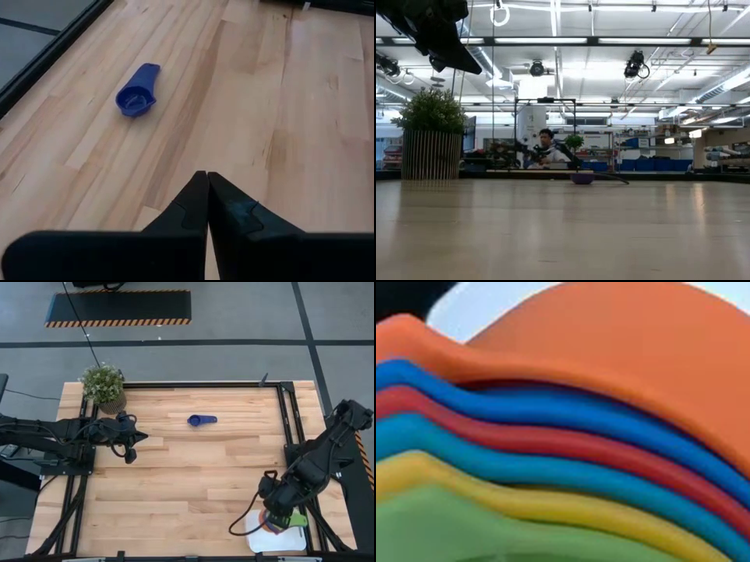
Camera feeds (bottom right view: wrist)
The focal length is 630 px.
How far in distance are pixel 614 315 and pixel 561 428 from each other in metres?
0.026

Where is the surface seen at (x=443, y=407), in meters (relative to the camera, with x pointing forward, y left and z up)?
(0.087, 0.014, 0.002)

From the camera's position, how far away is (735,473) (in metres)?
0.083

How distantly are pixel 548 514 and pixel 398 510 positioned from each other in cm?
2.0

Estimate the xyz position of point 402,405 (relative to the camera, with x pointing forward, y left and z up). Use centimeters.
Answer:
(8.8, 1.9, 0.2)

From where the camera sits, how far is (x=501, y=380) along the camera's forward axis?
8.8cm

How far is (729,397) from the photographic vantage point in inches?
3.61

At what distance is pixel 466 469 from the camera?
0.283ft

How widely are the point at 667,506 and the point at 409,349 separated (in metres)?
0.039

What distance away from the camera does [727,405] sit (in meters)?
0.090

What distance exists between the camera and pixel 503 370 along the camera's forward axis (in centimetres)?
8.8

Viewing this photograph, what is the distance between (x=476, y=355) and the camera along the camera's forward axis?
0.089 m

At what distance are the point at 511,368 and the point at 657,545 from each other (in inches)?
1.17

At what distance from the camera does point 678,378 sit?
9.0 centimetres

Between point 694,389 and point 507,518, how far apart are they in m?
0.031

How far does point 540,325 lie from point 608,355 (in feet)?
0.048

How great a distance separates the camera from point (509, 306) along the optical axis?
0.221 meters

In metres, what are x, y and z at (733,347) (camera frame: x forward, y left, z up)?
(0.103, -0.028, 0.013)
